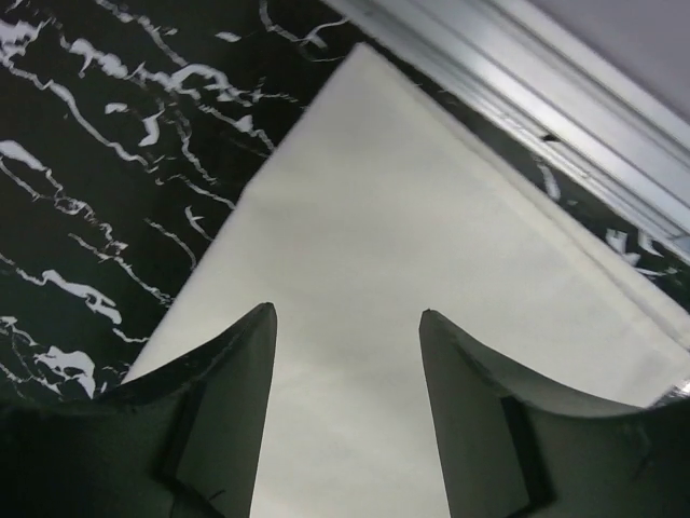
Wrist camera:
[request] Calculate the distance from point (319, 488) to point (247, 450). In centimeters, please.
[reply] 19.5 centimeters
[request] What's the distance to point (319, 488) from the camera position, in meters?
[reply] 0.278 meters
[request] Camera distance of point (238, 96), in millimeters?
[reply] 204 millimeters
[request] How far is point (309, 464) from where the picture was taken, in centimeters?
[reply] 27.2 centimeters
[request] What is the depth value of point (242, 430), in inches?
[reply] 4.2 inches
